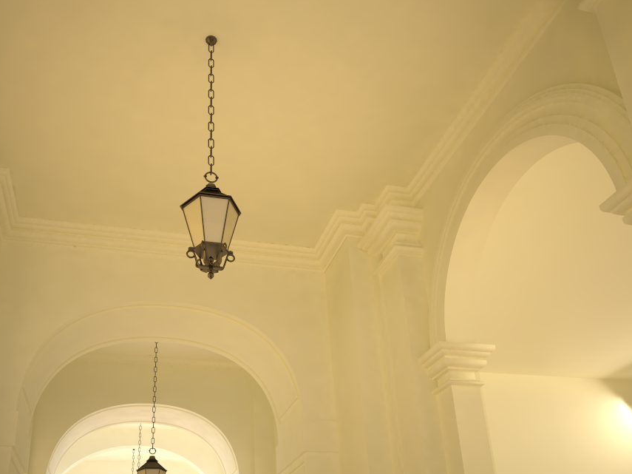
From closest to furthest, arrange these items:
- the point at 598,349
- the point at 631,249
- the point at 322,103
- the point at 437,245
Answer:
1. the point at 322,103
2. the point at 437,245
3. the point at 631,249
4. the point at 598,349

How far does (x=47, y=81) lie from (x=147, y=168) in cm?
155

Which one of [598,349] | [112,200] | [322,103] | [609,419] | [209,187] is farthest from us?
[609,419]

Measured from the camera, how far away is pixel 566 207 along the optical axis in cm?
943

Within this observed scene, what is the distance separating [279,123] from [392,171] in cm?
166

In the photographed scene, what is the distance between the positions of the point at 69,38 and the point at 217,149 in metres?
1.98

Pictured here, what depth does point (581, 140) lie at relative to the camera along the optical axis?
18.0ft

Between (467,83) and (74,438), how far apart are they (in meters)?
10.1

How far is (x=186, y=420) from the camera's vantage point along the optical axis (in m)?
13.1

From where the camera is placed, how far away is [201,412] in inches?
495

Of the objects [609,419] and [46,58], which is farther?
[609,419]

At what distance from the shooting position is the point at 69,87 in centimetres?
681

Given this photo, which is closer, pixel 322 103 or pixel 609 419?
pixel 322 103

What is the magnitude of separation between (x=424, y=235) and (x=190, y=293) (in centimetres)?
327

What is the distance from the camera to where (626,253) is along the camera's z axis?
10662 mm

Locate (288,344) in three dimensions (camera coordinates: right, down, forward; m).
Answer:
(-0.38, 1.49, 8.96)

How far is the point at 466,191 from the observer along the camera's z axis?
7.21m

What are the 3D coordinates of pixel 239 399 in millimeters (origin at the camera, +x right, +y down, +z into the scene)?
(-1582, 3319, 12957)

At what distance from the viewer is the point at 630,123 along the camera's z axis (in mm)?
4999

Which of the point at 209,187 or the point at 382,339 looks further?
the point at 382,339

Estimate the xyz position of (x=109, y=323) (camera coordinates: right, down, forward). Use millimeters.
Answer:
(-2909, 1200, 8955)

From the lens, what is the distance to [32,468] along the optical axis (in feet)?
36.4

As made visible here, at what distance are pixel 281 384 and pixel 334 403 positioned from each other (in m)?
0.97
